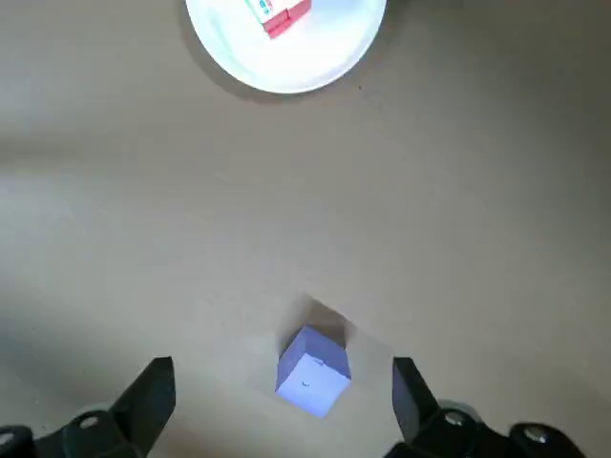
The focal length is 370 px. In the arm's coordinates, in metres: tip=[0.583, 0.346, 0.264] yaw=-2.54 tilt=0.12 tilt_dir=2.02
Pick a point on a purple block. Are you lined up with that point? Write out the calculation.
Purple block: pixel (315, 376)
Spot straight below the gripper: (303, 227)
Offset right in the picture ≈ 0.013 m
Offset up in the picture ≈ -0.145 m
Picture right, in the arm's axes = (cos(yaw), sin(yaw)) = (cos(-2.54), sin(-2.54)) = (-0.824, -0.566)
Picture up, in the arm's axes = (-sin(yaw), cos(yaw)) = (0.566, -0.824)
Move = offset right × picture right + offset up × picture up = 0.013 × (-0.824, -0.566) + (-0.145) × (0.566, -0.824) = (-0.093, 0.112) m
Target = tip + move = (0.583, 0.346) + (-0.093, 0.112) = (0.490, 0.458) m
Distance to move = √((-0.093)² + 0.112²) = 0.146 m
Lined up (within 0.02 m)? 0.146 ≥ 0.02, so no
